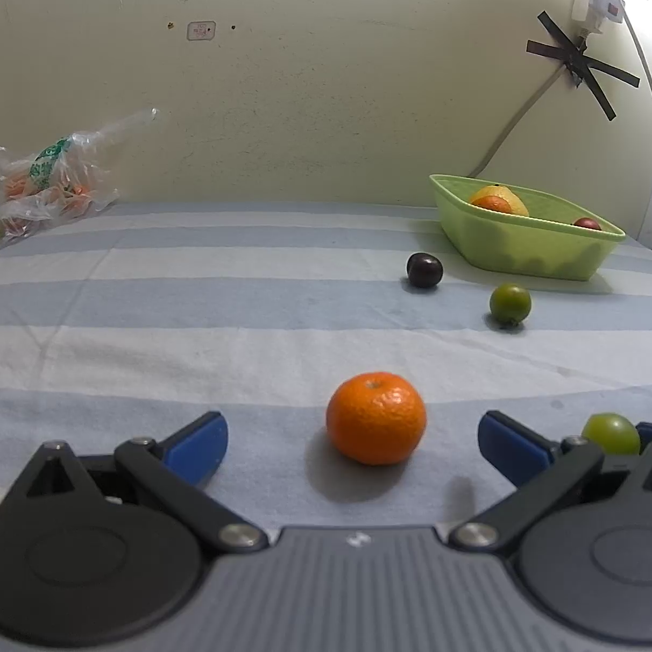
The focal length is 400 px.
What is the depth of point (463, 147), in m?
0.48
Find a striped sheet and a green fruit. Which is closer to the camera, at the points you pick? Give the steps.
Striped sheet: pixel (122, 323), depth ~ 21.2 cm
Green fruit: pixel (511, 300), depth ~ 23.9 cm
Depths: 21.2 < 23.9
Answer: striped sheet
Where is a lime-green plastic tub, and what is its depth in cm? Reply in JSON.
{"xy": [538, 245], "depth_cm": 29.8}
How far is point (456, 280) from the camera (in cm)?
29.9
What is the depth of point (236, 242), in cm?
32.6
